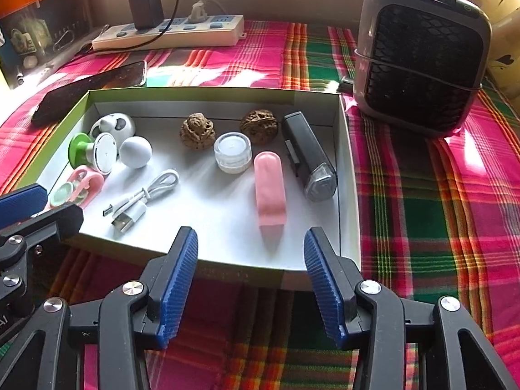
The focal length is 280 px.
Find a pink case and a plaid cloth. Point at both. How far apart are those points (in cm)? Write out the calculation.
Pink case: pixel (267, 164), depth ≈ 17.8 cm
Plaid cloth: pixel (469, 216), depth ≈ 16.6 cm
Gap across the image ≈ 16.6 cm
Depth gap = 17.8 − 16.6 = 1.2 cm
Distance = √(gap across the image² + depth gap²) = √(16.6² + 1.2²) = 16.6 cm
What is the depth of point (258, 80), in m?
0.298
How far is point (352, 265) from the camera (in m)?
0.089
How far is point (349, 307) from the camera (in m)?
0.069
